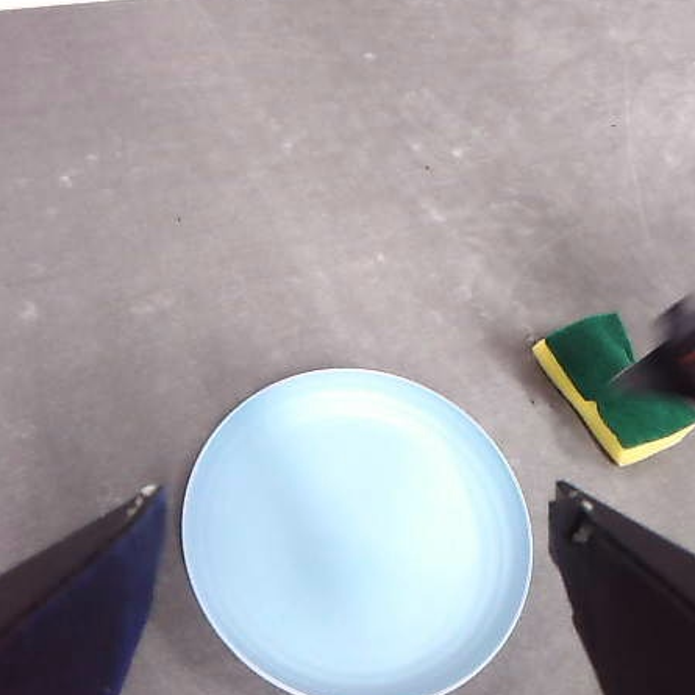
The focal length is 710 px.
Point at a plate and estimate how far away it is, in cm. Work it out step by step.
Location: (358, 533)
Edges: (181, 540), (531, 540)
Size in the image = 531 - 181 = 350 px
True size ≈ 20.4 cm
Distance = focal length × true size / size in the image = 710 × 20.4 / 350 = 41.4 cm
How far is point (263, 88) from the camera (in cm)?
65.6
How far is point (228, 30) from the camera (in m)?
0.696
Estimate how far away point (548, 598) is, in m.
0.426
